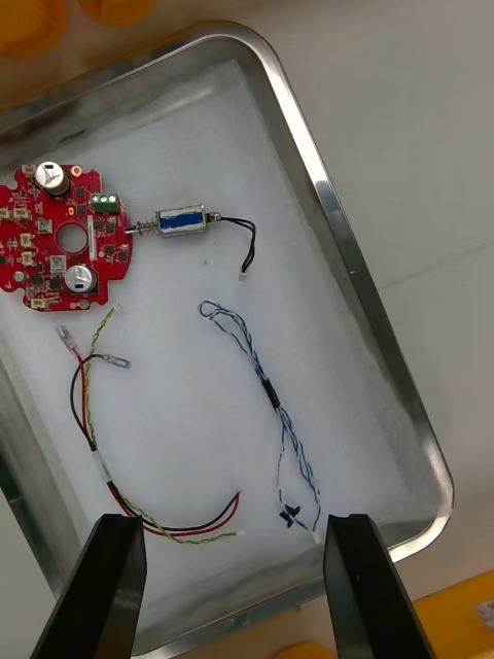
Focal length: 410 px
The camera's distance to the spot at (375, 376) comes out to 268 millimetres.
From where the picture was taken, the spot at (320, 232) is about 260 millimetres away.
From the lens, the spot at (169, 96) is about 258 millimetres away.
